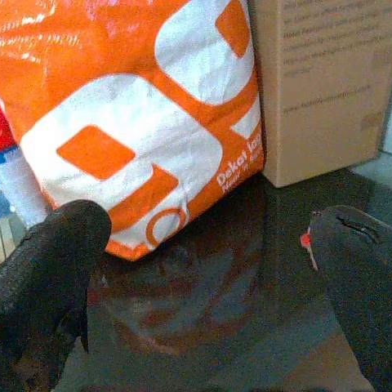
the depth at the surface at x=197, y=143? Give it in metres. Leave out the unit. 0.384
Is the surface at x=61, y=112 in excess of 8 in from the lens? Yes
